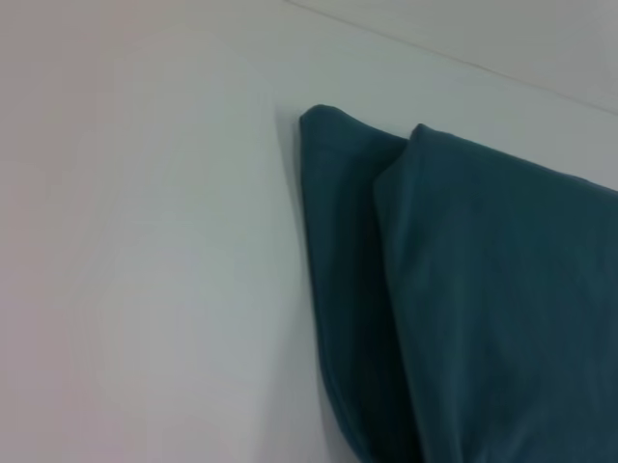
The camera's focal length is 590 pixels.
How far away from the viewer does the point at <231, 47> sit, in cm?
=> roughly 29.9 centimeters
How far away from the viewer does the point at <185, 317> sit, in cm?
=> roughly 21.0 centimeters
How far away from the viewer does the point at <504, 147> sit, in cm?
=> roughly 34.9 centimeters
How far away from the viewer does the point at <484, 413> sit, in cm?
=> roughly 23.7 centimeters
